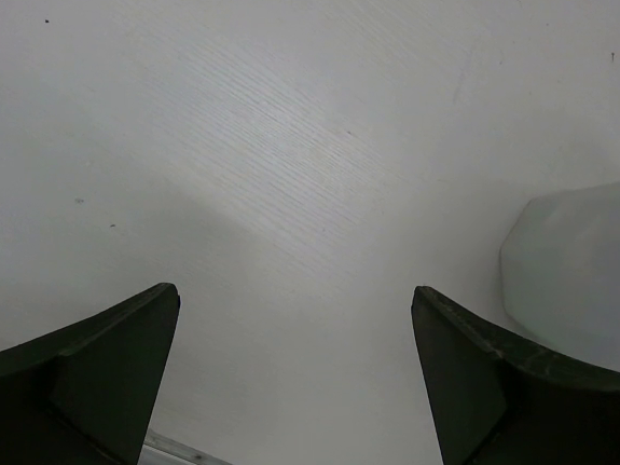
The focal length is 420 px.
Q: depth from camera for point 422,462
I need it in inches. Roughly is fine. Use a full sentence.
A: The depth of point 422,462 is 16 in.
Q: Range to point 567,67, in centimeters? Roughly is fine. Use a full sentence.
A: The depth of point 567,67 is 42 cm.
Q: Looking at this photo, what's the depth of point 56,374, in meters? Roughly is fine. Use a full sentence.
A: The distance from the camera to point 56,374 is 0.08 m.
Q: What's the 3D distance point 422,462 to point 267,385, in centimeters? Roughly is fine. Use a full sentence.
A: The vector from point 422,462 to point 267,385 has a length of 18 cm.
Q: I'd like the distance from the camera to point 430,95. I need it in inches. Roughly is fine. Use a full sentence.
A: Point 430,95 has a depth from the camera of 15 in.
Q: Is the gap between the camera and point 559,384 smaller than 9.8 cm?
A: yes
